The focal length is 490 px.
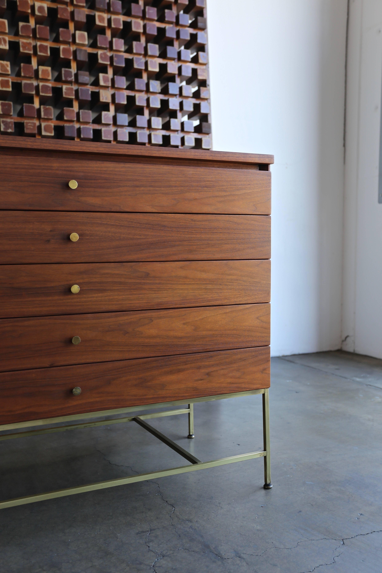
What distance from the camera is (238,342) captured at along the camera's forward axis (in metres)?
1.65

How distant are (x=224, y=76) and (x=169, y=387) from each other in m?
2.76

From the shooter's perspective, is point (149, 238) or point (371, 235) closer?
point (149, 238)

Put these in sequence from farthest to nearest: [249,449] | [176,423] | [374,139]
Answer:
[374,139]
[176,423]
[249,449]

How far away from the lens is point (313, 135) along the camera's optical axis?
3.98 m

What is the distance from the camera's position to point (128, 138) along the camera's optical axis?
2.66m

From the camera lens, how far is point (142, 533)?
143 cm

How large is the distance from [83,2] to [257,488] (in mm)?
2447

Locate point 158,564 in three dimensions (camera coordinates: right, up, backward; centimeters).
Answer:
(-9, -74, -129)

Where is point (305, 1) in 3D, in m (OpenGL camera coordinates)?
(0.91, 2.26, -3.85)

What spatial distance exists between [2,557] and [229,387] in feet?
2.70

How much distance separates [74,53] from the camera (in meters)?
2.52

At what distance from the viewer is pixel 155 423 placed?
2467 mm

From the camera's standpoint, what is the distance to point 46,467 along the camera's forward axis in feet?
6.26

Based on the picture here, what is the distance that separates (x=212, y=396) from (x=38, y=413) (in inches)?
21.9

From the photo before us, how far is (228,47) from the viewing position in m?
3.57

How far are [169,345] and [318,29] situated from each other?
136 inches

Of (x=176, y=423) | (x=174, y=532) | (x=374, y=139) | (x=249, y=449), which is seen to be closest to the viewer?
(x=174, y=532)

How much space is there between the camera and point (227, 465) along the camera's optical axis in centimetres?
192

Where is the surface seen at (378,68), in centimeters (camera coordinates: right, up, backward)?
(146, 169, -377)

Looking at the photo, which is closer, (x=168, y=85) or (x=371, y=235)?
(x=168, y=85)

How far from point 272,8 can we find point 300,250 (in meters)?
1.87

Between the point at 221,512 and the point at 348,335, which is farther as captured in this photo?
the point at 348,335
